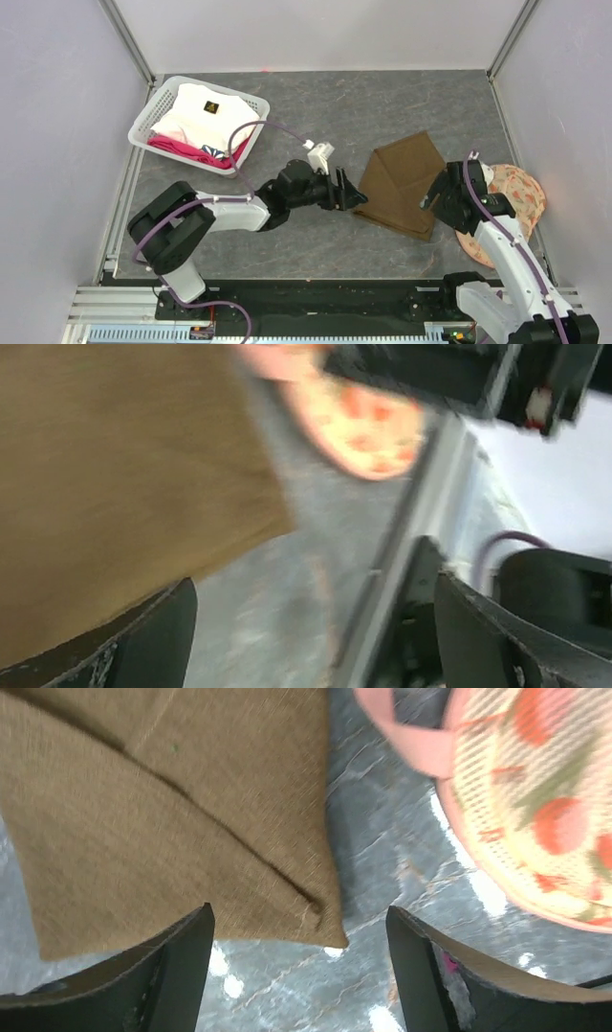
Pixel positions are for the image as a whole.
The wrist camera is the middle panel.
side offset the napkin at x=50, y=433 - 0.122 meters left
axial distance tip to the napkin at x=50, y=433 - 0.104 meters
